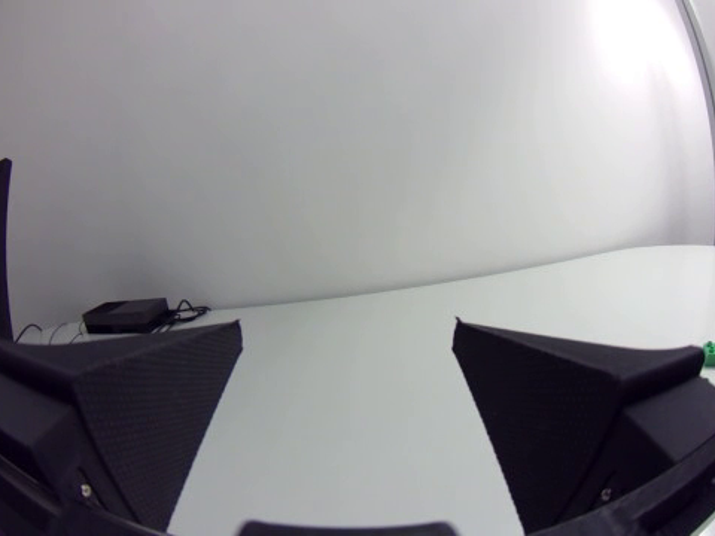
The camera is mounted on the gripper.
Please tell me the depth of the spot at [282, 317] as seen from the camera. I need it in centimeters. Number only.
72.2

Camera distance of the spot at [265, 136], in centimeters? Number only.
71.5

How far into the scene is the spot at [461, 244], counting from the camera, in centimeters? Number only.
78.5

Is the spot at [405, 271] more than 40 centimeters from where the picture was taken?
yep

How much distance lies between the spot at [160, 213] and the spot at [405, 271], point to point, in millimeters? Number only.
640

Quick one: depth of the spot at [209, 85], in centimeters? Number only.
67.7

